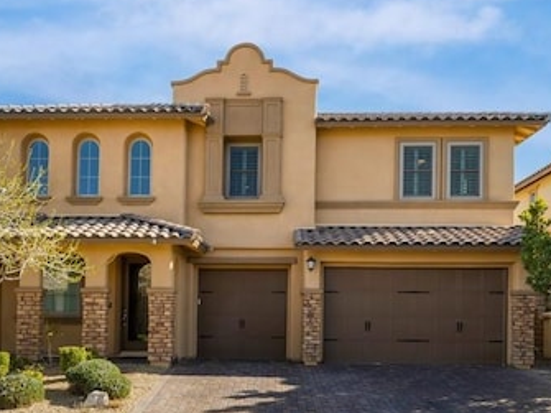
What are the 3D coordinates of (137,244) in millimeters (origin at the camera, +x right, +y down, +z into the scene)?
(-3337, 912, 16294)

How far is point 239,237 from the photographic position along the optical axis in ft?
61.2

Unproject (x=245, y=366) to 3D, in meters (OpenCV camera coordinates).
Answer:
(-0.76, 4.08, 17.26)

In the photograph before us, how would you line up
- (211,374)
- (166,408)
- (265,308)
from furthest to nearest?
(265,308), (211,374), (166,408)

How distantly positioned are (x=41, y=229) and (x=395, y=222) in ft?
31.7

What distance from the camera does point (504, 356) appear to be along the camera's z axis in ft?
59.5

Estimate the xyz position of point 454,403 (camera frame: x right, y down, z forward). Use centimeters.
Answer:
(345, 381, 1324)

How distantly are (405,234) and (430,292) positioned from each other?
5.55ft

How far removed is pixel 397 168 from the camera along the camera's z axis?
1924 cm

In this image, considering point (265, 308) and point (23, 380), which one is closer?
point (23, 380)

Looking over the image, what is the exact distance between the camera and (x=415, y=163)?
19344 mm

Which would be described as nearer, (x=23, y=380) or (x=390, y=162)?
(x=23, y=380)

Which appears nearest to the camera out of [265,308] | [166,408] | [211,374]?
[166,408]

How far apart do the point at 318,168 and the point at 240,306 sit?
14.4 ft

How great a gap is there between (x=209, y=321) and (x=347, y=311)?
3778 millimetres

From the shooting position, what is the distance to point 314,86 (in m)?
19.1

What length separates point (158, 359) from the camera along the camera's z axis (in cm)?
1639

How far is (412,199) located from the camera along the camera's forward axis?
1915cm

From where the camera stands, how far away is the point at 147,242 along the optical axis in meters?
16.2

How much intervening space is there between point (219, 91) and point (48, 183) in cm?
531

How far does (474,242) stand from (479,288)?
1653mm

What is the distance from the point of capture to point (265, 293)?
61.8 ft
